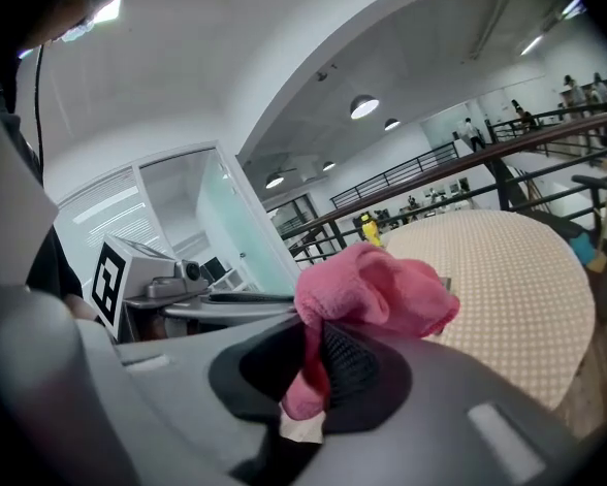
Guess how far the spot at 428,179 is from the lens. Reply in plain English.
The depth of the spot at 428,179 is 80.2 cm.

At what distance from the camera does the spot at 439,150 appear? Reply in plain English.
From where the picture was taken, the spot at 439,150 is about 427.3 cm away.

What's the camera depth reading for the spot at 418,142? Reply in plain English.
The range from the camera to the spot at 418,142 is 441.0 cm.

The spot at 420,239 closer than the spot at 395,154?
yes

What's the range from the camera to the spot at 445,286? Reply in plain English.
The distance between the lens and the spot at 445,286 is 26.5 cm.

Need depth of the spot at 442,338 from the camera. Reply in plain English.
In camera coordinates, the spot at 442,338 has a depth of 25.3 cm.

